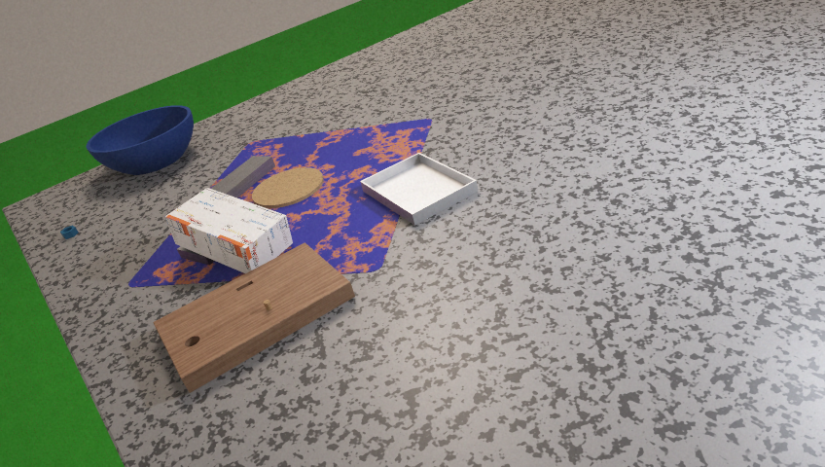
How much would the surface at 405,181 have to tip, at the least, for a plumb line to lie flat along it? 90°
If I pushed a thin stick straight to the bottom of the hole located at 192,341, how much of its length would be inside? 0.006 m
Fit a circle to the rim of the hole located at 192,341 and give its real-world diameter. 0.012 m
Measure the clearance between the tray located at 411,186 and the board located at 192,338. 0.098 m
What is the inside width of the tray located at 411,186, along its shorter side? 0.076 m
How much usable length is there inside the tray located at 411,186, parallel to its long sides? 0.104 m
